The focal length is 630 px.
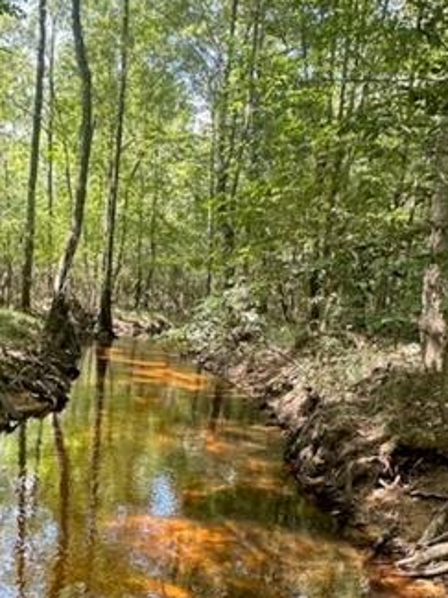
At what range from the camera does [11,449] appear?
8446 millimetres

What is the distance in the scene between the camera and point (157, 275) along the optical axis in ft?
143

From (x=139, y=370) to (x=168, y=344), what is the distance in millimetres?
7610

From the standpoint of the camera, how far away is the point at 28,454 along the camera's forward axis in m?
8.30

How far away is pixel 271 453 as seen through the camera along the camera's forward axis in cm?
982

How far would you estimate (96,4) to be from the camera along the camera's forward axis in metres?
23.2

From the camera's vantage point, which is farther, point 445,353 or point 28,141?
point 28,141

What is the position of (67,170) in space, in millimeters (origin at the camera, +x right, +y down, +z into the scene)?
(-6009, -4627, 24600)

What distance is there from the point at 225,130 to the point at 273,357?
7.82m

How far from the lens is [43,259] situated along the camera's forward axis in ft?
103

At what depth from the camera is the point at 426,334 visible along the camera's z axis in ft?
28.2

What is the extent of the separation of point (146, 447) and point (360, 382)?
135 inches

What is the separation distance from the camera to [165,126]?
2773 cm

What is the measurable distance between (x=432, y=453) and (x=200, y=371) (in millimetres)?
12746

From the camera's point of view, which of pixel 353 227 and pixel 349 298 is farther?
pixel 349 298

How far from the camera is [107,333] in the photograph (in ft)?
74.5

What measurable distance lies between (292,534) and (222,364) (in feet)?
43.8

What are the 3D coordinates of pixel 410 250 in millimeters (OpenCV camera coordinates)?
(2397, -540, 8955)

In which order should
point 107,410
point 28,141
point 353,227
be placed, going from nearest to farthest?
point 353,227 < point 107,410 < point 28,141

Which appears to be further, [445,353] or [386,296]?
[386,296]

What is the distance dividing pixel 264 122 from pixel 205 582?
14.3m

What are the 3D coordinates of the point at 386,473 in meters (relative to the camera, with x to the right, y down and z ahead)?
(1.85, 2.04, 7.24)

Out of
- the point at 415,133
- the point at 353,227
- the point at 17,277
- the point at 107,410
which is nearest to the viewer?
the point at 415,133
